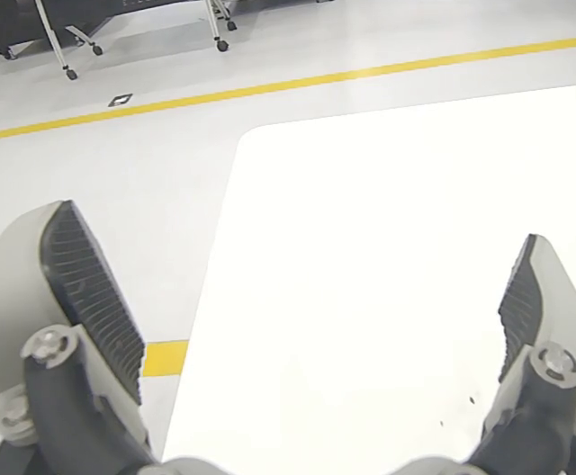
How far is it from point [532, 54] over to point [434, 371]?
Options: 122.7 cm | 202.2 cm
202.2 cm
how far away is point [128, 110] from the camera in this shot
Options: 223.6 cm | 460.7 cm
223.6 cm
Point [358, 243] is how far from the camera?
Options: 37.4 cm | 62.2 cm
37.4 cm
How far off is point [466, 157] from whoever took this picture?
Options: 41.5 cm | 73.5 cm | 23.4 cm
41.5 cm
